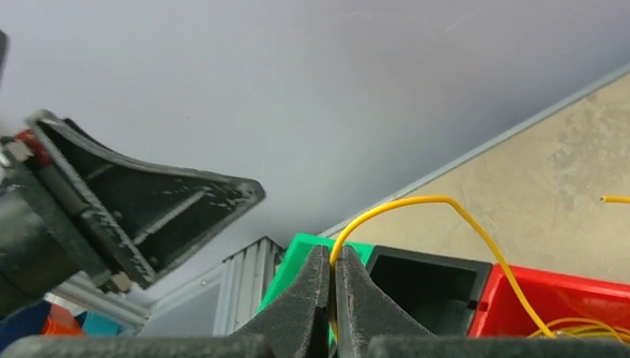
Prompt: Tell me the distance between the camera and the surface at x=213, y=280. In centimeters, please. Round it. Write numbers in words.
Response: seventy-three centimetres

Prompt: distance from the surface at x=463, y=118 to the surface at x=536, y=3 in centimeters? Round it. Write numbers in words.
Response: fourteen centimetres

Prompt: Now determine: the surface at x=536, y=3 or the surface at x=518, y=324, which is farther from the camera?
Response: the surface at x=536, y=3

Prompt: What's the camera's distance to the surface at x=550, y=85 in centimeters? Round it. Write numbers in words.
Response: fifty-one centimetres

Prompt: Tell me how far into the scene the surface at x=604, y=234 sits, measured from the camera. In centimeters, please. Round it. Write numbers in words.
Response: thirty-seven centimetres

Prompt: Give me the depth of the surface at x=313, y=46. In centimeters, please. Round it. Write numbers in words.
Response: forty-nine centimetres

